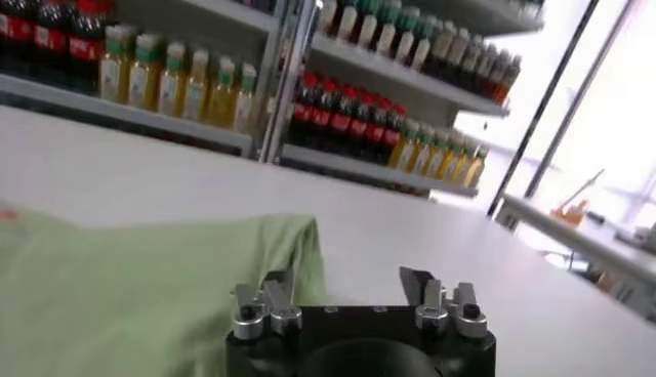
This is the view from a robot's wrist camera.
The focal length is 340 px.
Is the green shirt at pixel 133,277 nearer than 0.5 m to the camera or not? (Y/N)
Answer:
Y
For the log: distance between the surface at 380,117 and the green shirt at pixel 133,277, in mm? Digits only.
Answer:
1069
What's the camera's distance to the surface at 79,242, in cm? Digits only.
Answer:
27.5
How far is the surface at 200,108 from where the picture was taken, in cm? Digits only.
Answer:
101.2
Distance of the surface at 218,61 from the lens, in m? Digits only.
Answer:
1.028
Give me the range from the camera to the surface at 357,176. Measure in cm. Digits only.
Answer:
146.2
